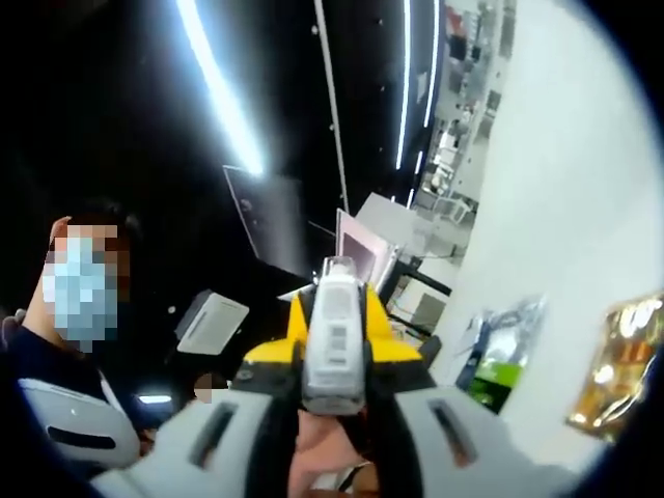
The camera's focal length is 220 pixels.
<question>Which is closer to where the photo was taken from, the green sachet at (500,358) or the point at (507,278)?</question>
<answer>The green sachet at (500,358)</answer>
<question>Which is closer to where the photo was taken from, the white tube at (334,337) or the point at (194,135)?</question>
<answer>The white tube at (334,337)</answer>
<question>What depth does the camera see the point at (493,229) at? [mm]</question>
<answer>About 332mm</answer>
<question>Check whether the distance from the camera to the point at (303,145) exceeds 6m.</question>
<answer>No</answer>
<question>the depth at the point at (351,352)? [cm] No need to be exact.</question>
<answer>About 9cm</answer>
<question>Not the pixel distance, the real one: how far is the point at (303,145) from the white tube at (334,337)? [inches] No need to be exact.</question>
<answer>About 119in</answer>
